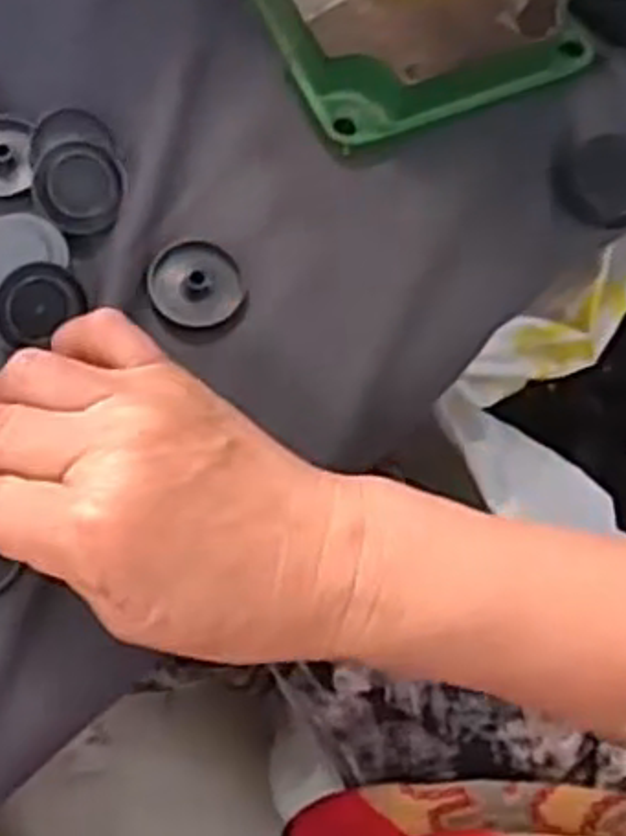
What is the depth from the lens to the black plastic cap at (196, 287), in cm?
40.5
